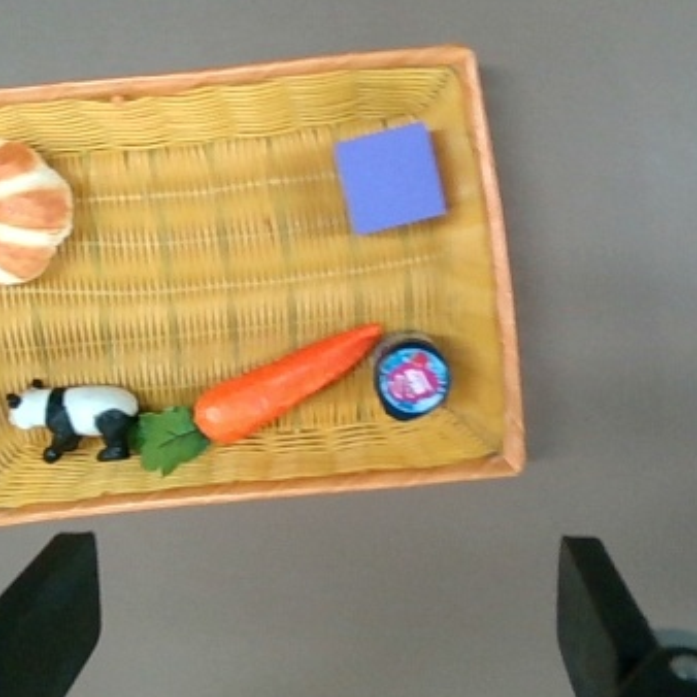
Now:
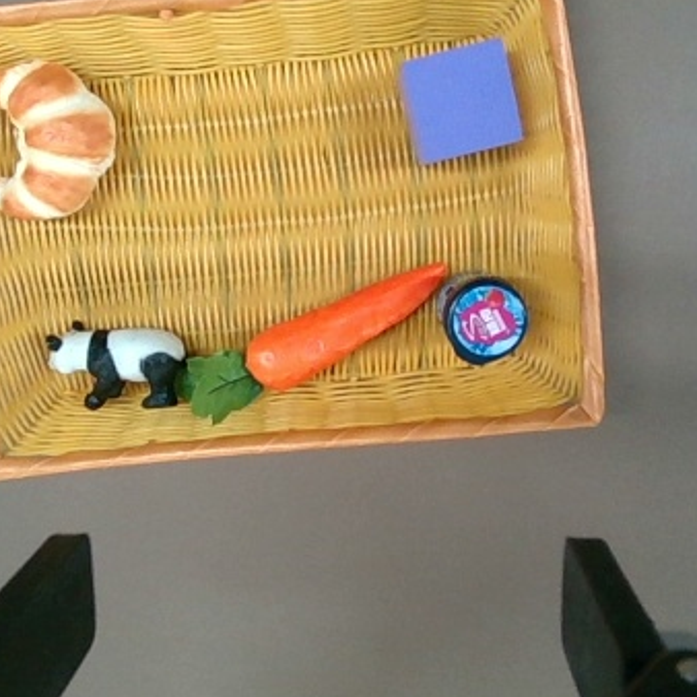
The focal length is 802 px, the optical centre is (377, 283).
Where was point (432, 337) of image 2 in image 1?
[369, 391]
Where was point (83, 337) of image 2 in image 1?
[41, 394]
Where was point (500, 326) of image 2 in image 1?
[424, 386]
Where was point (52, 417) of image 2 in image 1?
[12, 470]
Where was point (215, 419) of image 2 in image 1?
[165, 471]
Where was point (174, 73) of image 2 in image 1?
[127, 148]
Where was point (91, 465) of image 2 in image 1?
[47, 516]
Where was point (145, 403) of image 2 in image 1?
[100, 456]
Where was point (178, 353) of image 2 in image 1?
[131, 409]
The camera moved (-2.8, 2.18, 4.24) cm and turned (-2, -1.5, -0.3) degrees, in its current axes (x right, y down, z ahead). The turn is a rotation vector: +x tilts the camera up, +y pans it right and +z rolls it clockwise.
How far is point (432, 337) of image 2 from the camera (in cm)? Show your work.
Match in image 1: (369, 391)
Lens distortion: small
Without the rotation = (369, 391) rotated by (2, 1.5, 0.3) degrees = (389, 363)
Disparity in x = 389 - 432 = -43 px
Pixels from centre = 389 - 377 = 12 px
Depth = (focal length × move right - pixels from centre × move ahead) / disparity = (802 × (-2.8) - 12 × 4.24) / (-43) = (-2245.6 - 50.88) / (-43) = -2296.48 / (-43) = 53.4 cm
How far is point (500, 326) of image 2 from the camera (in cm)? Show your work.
Match in image 1: (424, 386)
Lens distortion: small
Without the rotation = (424, 386) rotated by (2, 1.5, 0.3) degrees = (444, 358)
Disparity in x = 444 - 500 = -56 px
Pixels from centre = 444 - 377 = 67 px
Depth = (focal length × move right - pixels from centre × move ahead) / disparity = (802 × (-2.8) - 67 × 4.24) / (-56) = (-2245.6 - 284.08) / (-56) = -2529.68 / (-56) = 45.2 cm
